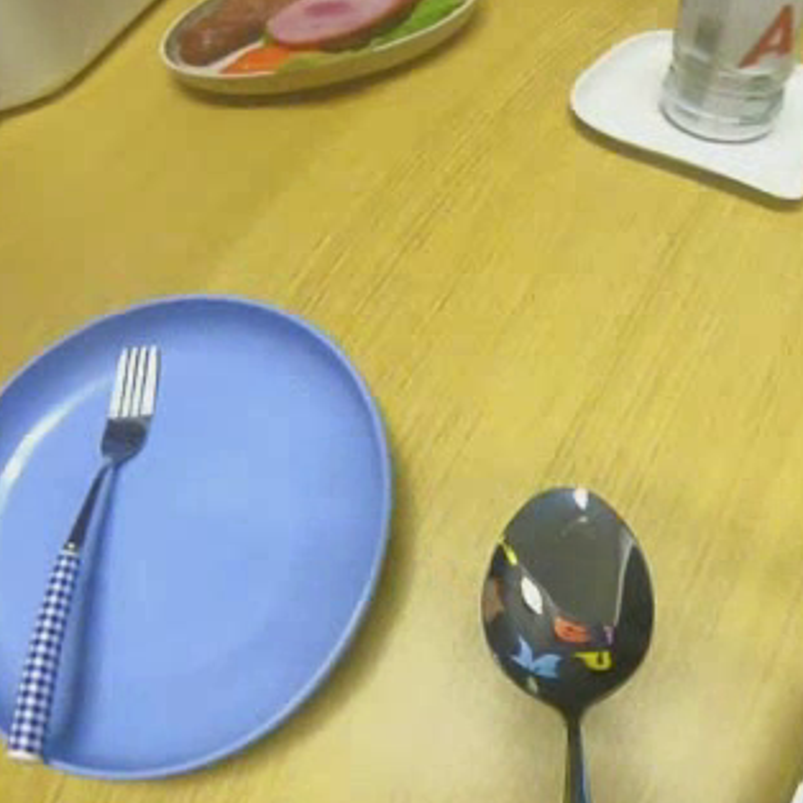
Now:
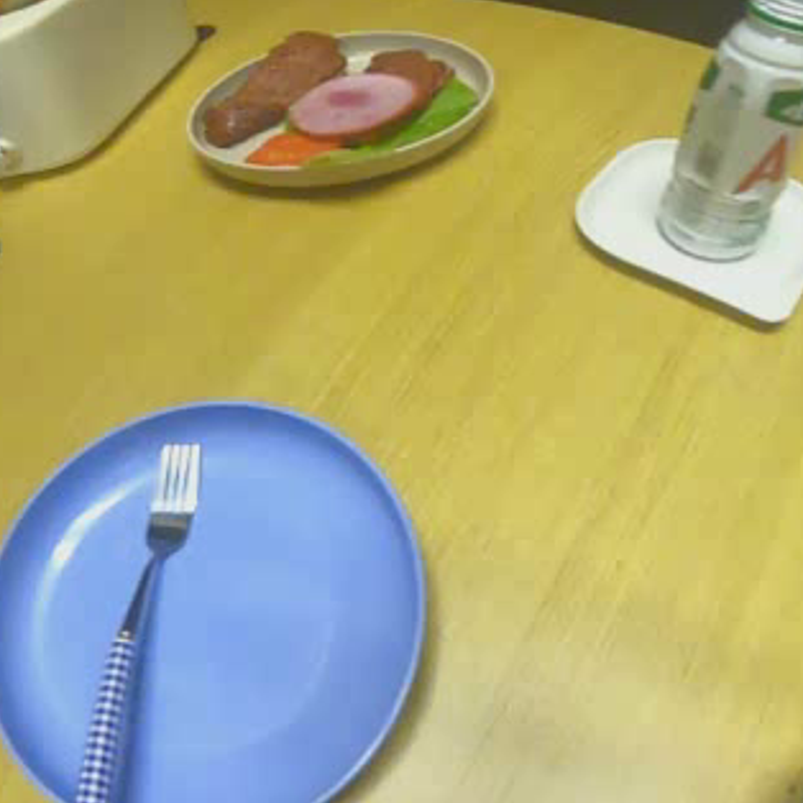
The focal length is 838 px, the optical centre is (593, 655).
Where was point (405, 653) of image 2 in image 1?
[369, 551]
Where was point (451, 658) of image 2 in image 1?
[428, 557]
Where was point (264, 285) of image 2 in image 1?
[237, 187]
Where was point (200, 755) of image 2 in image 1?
[153, 677]
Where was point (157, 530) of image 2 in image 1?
[113, 436]
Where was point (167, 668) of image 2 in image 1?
[119, 584]
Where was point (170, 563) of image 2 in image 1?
[125, 471]
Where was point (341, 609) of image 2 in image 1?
[305, 510]
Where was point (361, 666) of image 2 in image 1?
[325, 570]
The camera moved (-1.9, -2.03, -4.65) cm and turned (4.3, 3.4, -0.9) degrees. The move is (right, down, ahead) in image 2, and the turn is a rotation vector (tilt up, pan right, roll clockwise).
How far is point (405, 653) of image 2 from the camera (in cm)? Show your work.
Match in image 1: (369, 551)
Lens distortion: too large to triangulate
Estimated depth ≈ 32.4 cm
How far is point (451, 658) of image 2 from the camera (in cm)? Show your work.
Match in image 1: (428, 557)
Lens distortion: too large to triangulate
Estimated depth ≈ 35.1 cm
